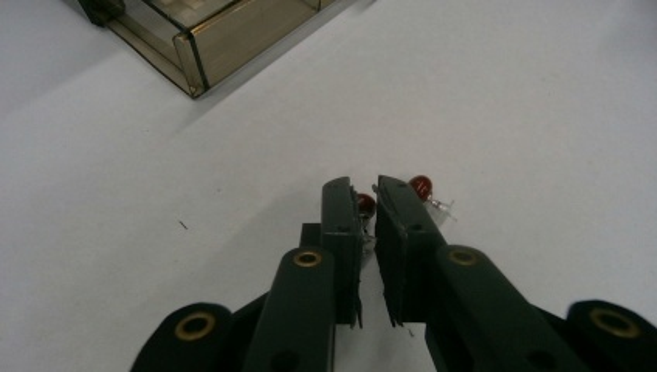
How far back from the lens is the spot at pixel <161, 120>? 132 mm
Looking at this photo, what's the depth of the spot at pixel <479, 205>? 126 mm
How far from the spot at pixel <27, 22> is the spot at pixel <95, 248>? 118 mm
Compute the depth of the spot at pixel <27, 22> in camera coordinates. 149 mm
What's the camera depth reading for the spot at pixel <231, 157>? 127 mm
In the actual world, the spot at pixel <48, 222> is how far from the spot at pixel <479, 205>? 150 mm
What is the distance between the spot at pixel <231, 157> and the spot at pixel <161, 120>, measured point to point? 33 mm
